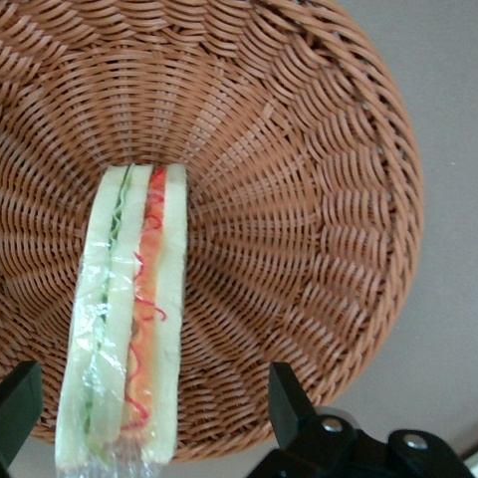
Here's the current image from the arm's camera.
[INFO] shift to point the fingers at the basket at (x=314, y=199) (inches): 3.6 to the right / 2.6 up
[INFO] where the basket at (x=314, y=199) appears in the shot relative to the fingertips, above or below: above
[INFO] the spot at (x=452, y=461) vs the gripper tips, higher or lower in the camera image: lower
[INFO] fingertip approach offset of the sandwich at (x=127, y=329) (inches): 0.3
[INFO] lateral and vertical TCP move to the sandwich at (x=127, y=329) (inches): 0.5 to the left / 0.6 up
